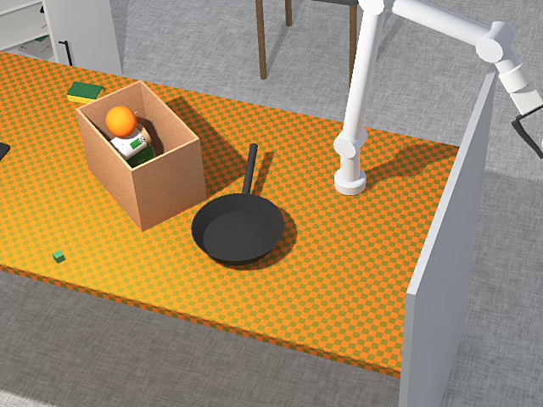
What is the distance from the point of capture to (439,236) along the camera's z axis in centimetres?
247.2

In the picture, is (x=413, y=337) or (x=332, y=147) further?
(x=332, y=147)

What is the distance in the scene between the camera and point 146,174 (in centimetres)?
275.0

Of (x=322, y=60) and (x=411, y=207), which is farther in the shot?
(x=322, y=60)

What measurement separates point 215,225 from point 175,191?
0.14 meters

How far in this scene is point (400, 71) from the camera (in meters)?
4.56

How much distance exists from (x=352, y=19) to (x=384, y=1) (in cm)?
178.3

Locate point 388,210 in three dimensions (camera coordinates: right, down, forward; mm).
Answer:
(307, 19, 2885)

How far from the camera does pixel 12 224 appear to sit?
291.0 cm

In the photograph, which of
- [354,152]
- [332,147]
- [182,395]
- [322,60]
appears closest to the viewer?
[354,152]

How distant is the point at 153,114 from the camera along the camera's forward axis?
2.99m

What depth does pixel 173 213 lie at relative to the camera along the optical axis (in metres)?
2.90

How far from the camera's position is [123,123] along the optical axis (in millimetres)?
2863

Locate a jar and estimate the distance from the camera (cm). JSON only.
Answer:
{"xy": [131, 142], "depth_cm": 292.2}

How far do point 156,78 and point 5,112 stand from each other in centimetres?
141.7

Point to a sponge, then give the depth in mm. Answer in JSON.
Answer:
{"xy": [84, 92], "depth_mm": 3241}

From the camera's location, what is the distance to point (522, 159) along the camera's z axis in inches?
163.55

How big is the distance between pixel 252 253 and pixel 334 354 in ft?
1.24

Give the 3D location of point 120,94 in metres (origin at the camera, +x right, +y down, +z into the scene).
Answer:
(-0.405, -0.293, 2.946)
